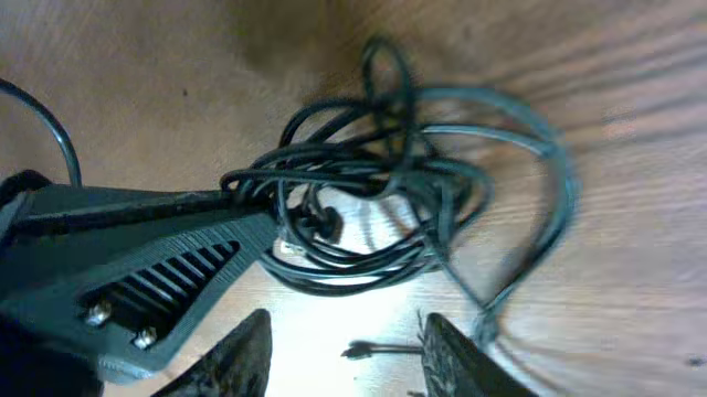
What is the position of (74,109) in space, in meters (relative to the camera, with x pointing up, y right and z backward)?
(0.079, -0.250, -0.321)

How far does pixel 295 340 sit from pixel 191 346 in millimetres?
293

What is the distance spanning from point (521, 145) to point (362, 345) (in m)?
0.195

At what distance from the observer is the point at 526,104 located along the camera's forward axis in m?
0.123

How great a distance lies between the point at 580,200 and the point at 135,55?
26.1 centimetres

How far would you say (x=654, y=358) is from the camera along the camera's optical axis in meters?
0.146

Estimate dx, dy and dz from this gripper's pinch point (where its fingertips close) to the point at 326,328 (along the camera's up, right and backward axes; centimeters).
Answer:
(-6.8, -1.9, -18.6)

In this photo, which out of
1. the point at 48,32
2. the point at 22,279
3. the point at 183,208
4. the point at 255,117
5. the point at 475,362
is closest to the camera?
the point at 475,362

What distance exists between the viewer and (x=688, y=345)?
136 mm

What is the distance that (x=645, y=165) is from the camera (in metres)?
0.113

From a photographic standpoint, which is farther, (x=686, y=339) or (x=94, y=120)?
(x=94, y=120)

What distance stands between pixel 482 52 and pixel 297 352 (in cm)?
30.4

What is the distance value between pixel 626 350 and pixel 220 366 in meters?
0.170

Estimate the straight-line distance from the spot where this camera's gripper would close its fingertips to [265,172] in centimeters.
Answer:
6.1

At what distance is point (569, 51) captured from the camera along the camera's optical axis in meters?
0.109

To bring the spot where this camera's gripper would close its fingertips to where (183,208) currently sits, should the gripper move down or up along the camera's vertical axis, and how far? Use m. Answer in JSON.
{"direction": "up", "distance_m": 0.031}

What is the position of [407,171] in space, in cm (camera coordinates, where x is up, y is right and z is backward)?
(1.0, 2.1, -13.5)

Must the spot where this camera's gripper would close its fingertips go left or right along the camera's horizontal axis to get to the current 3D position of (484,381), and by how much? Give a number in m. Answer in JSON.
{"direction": "right", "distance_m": 0.023}

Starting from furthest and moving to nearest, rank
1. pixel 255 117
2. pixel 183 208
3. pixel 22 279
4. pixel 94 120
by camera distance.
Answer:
pixel 94 120 > pixel 255 117 > pixel 183 208 > pixel 22 279

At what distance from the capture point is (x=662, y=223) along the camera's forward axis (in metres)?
0.119

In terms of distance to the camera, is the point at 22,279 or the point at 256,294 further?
the point at 256,294

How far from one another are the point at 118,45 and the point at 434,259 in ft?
0.789

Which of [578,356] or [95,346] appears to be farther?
[578,356]

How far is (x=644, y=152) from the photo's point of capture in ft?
0.367

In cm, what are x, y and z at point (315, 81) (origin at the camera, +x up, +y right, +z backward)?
(5.4, -1.6, -16.5)

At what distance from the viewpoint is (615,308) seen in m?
0.144

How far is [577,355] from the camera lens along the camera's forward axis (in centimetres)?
16.7
